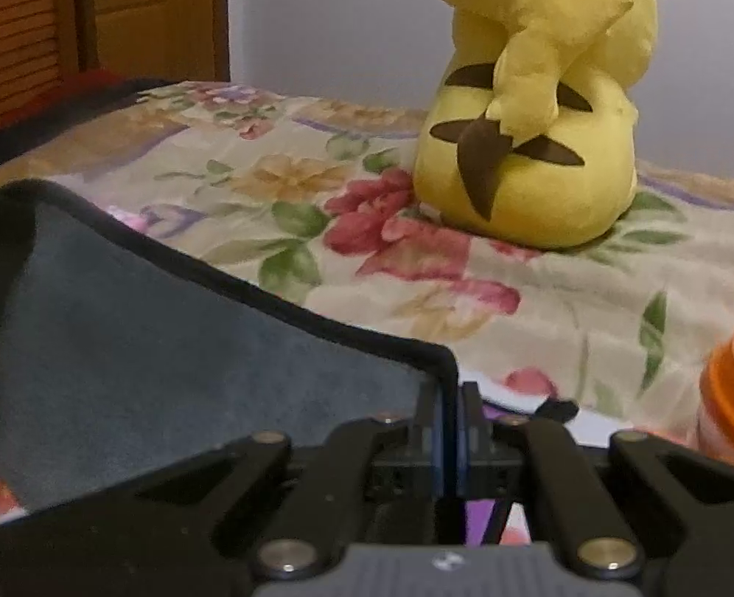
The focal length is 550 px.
Distance of point column 357, row 205 from camera < 110 centimetres? Write 1 for yes and 0 for no.
1
Please tell me the depth of point column 490, row 476 as seen from the camera. (in centimeters) Tell me briefly.
9.1 centimetres or so.
How far off is point column 63, row 22 from whoever took this picture? (in centimeters) Tell me briefly.
Estimated at 77.0 centimetres.
